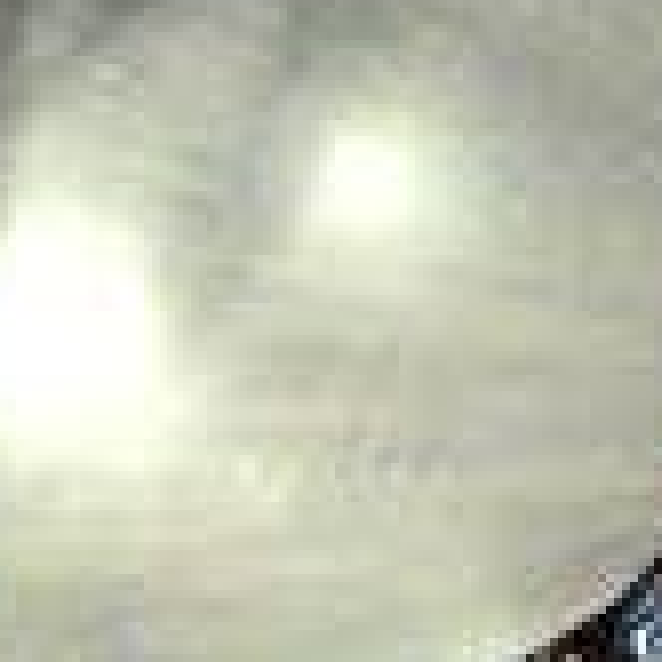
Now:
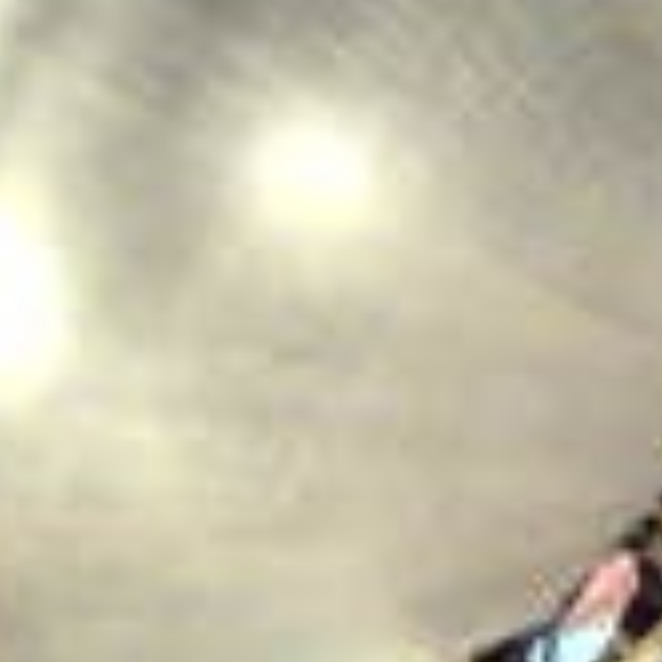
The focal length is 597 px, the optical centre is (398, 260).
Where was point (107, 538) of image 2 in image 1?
[151, 548]
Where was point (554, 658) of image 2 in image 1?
[659, 641]
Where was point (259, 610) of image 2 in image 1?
[307, 608]
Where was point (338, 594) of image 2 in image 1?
[384, 589]
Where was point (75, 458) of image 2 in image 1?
[110, 482]
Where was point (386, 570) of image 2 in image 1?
[428, 564]
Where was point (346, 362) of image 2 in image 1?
[335, 380]
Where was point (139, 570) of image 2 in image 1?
[185, 575]
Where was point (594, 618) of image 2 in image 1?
out of view
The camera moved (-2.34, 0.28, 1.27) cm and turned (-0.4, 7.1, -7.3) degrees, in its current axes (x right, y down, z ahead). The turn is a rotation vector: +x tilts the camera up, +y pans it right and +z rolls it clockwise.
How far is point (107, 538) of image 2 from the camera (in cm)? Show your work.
Match in image 1: (151, 548)
Lens distortion: too large to triangulate
Depth ≈ 10.5 cm
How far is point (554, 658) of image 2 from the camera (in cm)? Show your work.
Match in image 1: (659, 641)
Lens distortion: too large to triangulate
Depth ≈ 119.0 cm
